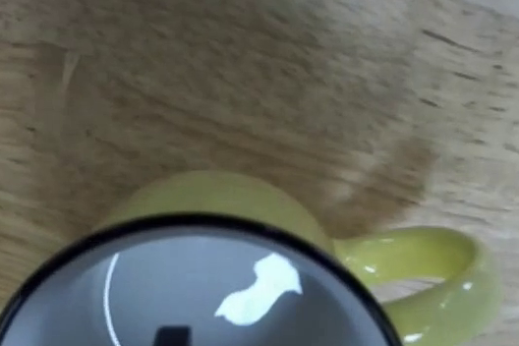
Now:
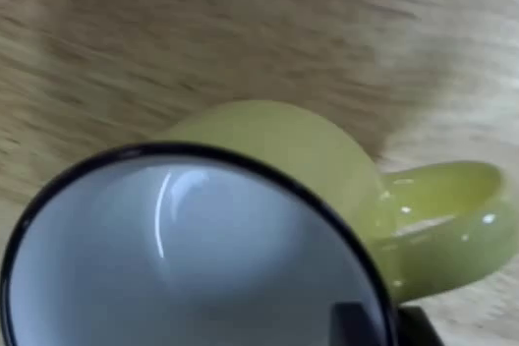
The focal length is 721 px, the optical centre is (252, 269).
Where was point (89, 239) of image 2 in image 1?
out of view
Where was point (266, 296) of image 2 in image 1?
out of view
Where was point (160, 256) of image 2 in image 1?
out of view
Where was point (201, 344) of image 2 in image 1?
out of view
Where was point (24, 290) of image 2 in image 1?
out of view
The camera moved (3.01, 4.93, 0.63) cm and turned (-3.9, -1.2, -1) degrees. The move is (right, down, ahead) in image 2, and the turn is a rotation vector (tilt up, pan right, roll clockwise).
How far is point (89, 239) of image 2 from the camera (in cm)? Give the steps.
Same point in image 1: out of view, so can't triangulate
Depth ≈ 21.1 cm
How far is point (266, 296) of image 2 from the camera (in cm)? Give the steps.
Same point in image 1: out of view, so can't triangulate
Depth ≈ 23.6 cm
